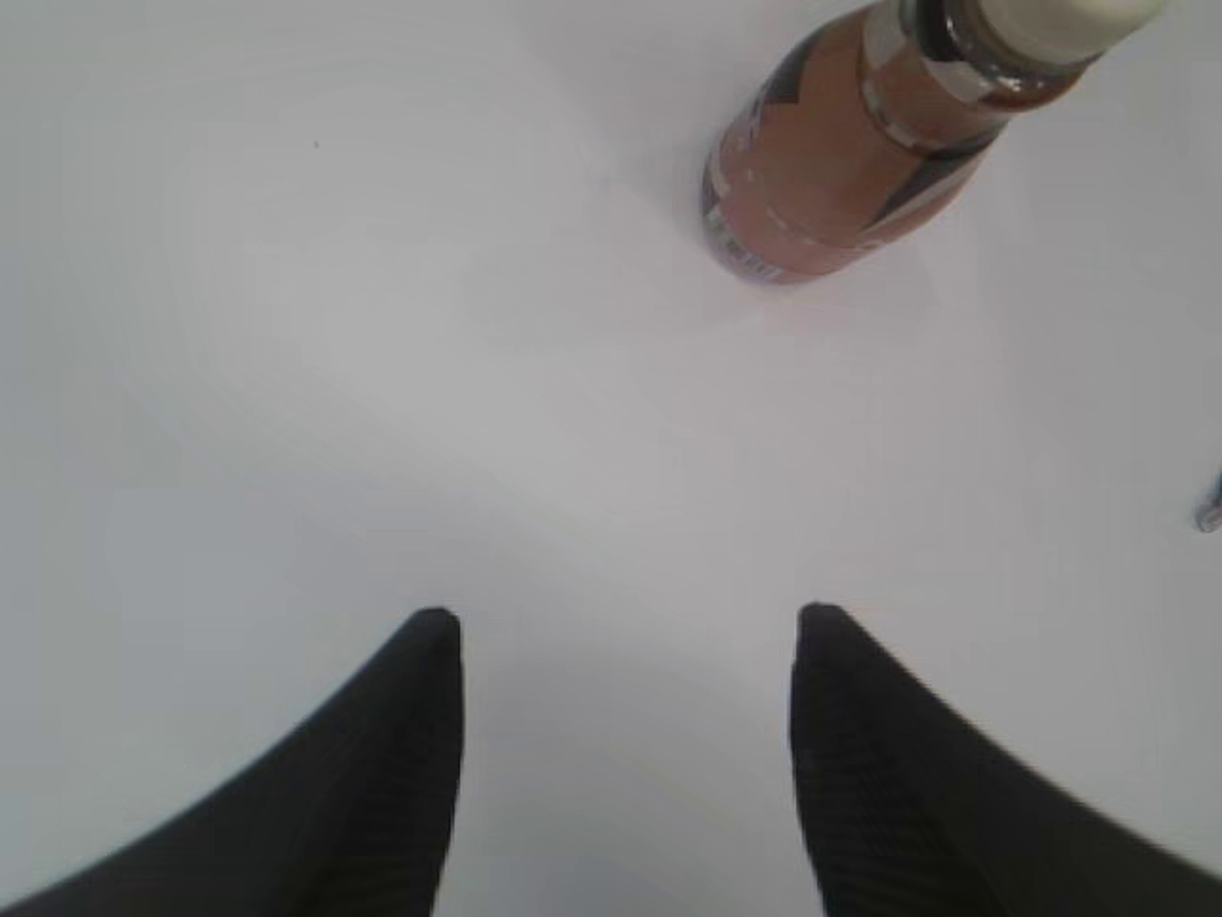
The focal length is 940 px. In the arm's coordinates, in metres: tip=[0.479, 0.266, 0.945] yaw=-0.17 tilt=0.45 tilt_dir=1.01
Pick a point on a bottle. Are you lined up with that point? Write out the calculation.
Bottle: pixel (879, 134)
Going straight down, the gripper lands at: (520, 553)
Error right in the image ~ 0.069 m
Error up in the image ~ 0.100 m
Image right, in the arm's axes = (cos(yaw), sin(yaw)) = (cos(-0.17), sin(-0.17)) = (0.986, -0.169)
Image up, in the arm's axes = (-sin(yaw), cos(yaw)) = (0.169, 0.986)
Move = error right * image right + error up * image up = 0.069 * (0.986, -0.169) + 0.100 * (0.169, 0.986) = (0.085, 0.087) m
New position = tip + move = (0.479, 0.266) + (0.085, 0.087) = (0.564, 0.353) m
Distance to move = sqrt(0.085**2 + 0.087**2) = 0.122 m
Lined up (within 0.02 m)? 0.122 >= 0.02, so no
